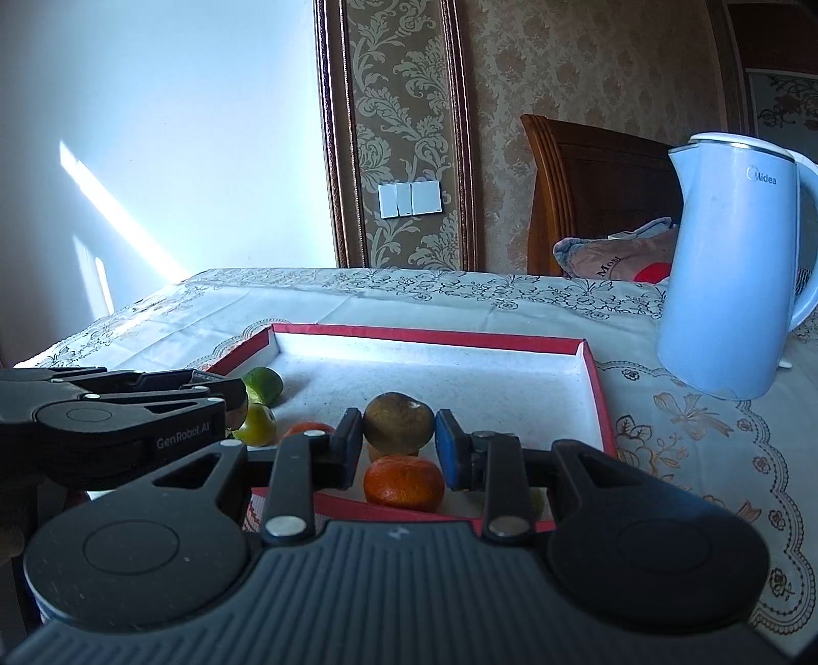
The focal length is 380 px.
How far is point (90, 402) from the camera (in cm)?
10.9
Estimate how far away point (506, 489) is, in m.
0.067
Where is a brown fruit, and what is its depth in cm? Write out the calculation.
Location: (399, 423)
Edges: (398, 393), (398, 454)
Size in pixels = 454 - 393 = 61 px
Physical size: about 2.4 cm
Depth = focal length * physical size / size in pixels = 380 * 2.4 / 61 = 15.0 cm
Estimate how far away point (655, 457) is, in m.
0.211
